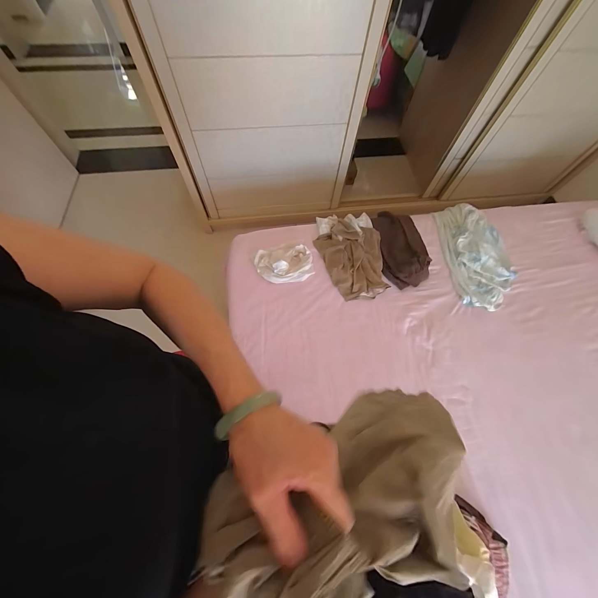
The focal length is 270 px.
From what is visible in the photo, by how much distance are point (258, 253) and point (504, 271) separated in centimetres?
99.5

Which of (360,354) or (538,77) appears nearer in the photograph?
(360,354)

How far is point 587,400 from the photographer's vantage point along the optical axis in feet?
2.919

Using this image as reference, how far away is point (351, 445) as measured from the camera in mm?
272

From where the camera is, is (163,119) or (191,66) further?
(163,119)

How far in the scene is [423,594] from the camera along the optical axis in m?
0.570

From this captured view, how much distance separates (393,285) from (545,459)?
0.695 meters

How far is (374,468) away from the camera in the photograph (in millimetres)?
254

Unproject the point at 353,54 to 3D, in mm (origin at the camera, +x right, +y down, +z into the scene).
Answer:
(199, -902, 981)

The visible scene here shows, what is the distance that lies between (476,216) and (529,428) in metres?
0.839

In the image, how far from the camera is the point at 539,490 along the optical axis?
0.765m

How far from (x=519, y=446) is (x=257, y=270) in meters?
1.038

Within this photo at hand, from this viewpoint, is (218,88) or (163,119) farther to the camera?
(163,119)

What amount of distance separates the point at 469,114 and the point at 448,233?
25.88 inches

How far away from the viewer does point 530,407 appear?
2.870ft

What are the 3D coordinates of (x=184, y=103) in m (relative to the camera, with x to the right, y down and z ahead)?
(-0.433, -0.740, 1.008)

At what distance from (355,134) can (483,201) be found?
3.724 ft

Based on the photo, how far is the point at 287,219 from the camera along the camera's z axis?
1.651 meters

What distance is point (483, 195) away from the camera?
1.740 meters

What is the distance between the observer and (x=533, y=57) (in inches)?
42.55

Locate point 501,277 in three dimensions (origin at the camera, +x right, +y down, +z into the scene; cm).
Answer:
(81.6, -8.7, 107.1)
